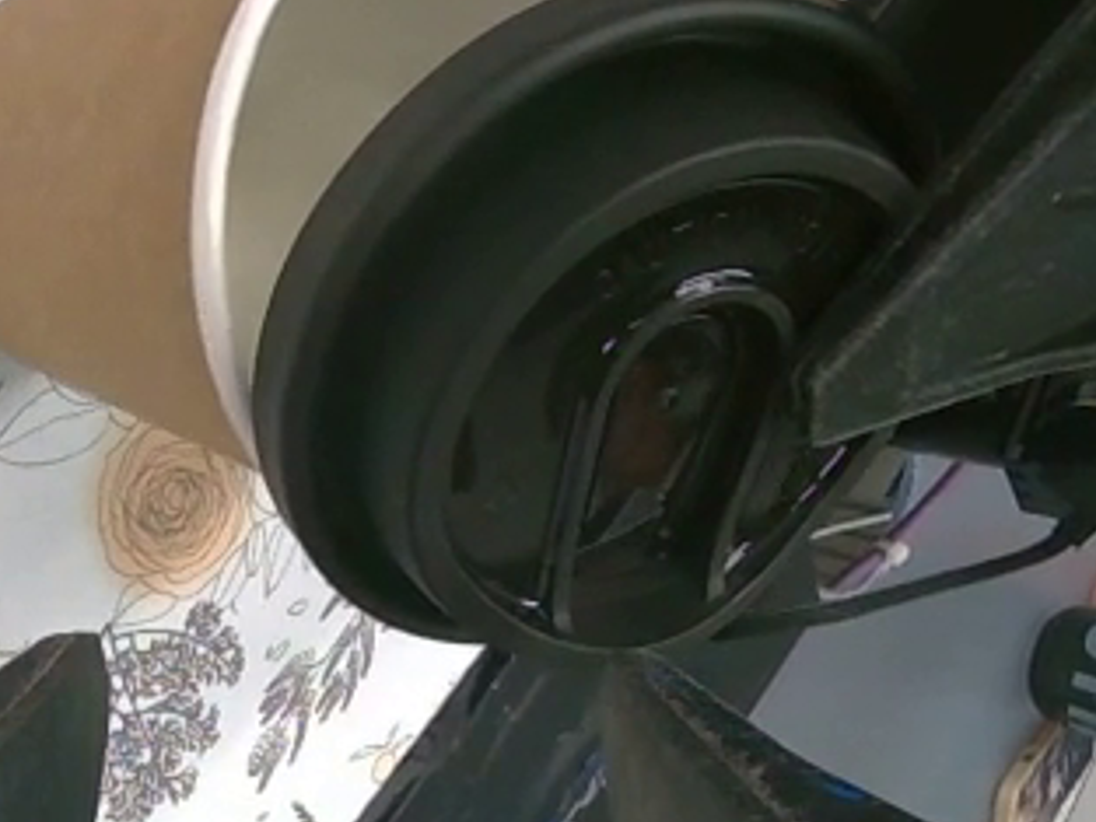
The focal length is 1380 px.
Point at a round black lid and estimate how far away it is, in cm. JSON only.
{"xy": [548, 295], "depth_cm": 13.6}
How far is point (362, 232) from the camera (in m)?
0.137
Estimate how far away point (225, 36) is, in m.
0.148
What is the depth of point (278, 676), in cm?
30.8
